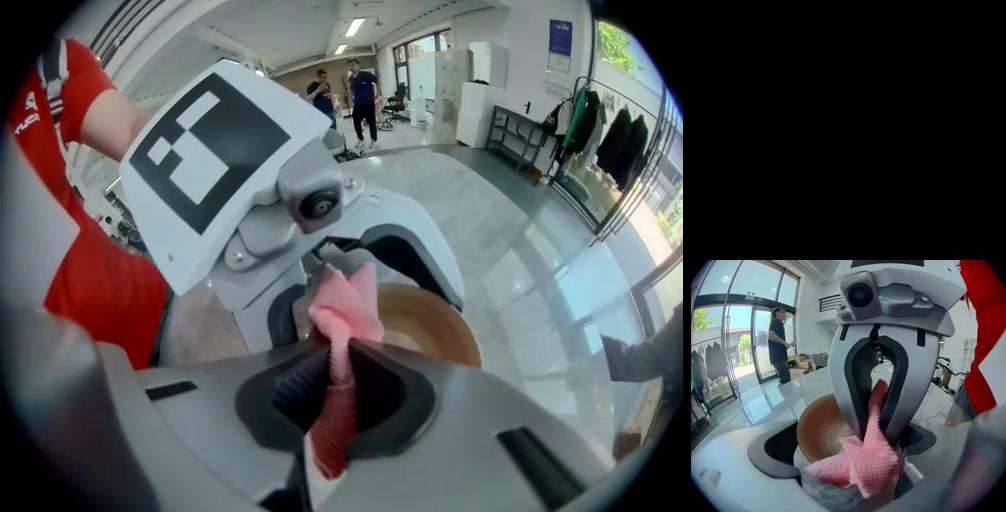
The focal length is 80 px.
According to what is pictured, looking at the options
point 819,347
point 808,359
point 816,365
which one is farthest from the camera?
point 819,347

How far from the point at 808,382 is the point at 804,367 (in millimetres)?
2951

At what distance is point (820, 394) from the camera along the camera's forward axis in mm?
264

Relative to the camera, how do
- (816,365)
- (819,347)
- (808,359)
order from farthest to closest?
1. (819,347)
2. (808,359)
3. (816,365)

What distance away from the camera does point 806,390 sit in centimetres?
28.5

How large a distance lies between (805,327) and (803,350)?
108.4 cm

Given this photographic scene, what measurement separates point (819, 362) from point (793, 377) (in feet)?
6.267

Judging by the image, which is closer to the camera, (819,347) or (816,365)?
(816,365)

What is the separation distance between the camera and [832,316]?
3.137m

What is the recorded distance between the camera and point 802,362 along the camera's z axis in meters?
2.765

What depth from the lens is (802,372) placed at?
2.463 meters

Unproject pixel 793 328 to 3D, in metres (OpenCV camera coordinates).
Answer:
(-2.352, -2.413, 2.539)

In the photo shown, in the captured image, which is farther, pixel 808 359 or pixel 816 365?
pixel 808 359

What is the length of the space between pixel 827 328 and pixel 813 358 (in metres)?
4.456

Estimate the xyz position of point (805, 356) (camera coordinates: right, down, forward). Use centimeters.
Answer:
(-176.0, -119.4, 290.1)

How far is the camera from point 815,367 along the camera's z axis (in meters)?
1.260

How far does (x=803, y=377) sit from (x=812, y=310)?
15.078 ft

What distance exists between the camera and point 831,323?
15.059ft

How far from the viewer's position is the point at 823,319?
3266mm

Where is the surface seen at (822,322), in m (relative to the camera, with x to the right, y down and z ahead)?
(-1.528, -3.737, 3.805)

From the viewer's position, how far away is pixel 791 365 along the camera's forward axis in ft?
8.939

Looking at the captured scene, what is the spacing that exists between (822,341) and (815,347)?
2.685ft
